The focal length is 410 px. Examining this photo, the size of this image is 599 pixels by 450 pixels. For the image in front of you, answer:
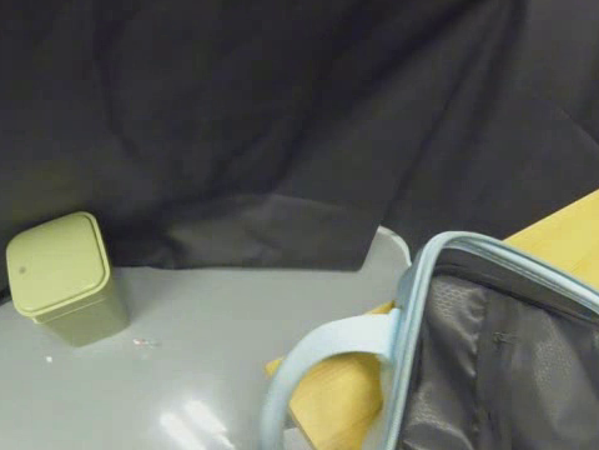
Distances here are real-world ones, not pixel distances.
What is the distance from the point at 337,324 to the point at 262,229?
2.346 feet

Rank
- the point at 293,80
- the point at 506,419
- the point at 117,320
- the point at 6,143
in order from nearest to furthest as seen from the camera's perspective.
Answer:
the point at 506,419 < the point at 6,143 < the point at 293,80 < the point at 117,320

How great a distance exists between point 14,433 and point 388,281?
1.093 metres

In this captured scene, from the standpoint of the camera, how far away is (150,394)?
2.576ft

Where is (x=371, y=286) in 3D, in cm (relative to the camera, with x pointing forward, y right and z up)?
(106.2, 19.6, -18.7)

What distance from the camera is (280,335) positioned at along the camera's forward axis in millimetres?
932

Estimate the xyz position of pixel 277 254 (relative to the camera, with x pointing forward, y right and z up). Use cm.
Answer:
(96.8, -5.3, -8.0)

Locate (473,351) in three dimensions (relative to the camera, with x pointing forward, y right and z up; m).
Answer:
(0.223, 0.111, -0.086)

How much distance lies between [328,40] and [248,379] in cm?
79.2

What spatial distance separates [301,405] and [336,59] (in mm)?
544

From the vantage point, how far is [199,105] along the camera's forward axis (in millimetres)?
536

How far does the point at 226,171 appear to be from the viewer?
0.711 meters

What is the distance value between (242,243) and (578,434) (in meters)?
0.805

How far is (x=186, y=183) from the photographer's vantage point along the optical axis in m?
0.685

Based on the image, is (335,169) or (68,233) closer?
(68,233)

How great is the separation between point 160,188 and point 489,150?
0.665 m

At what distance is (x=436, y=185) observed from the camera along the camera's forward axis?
94.0 centimetres

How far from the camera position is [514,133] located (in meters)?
0.729

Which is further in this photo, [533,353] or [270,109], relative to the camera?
[270,109]

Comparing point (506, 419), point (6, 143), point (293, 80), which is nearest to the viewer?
point (506, 419)

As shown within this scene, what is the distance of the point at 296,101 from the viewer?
0.617 m

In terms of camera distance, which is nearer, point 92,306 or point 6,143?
point 6,143

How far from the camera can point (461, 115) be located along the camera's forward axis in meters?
0.787
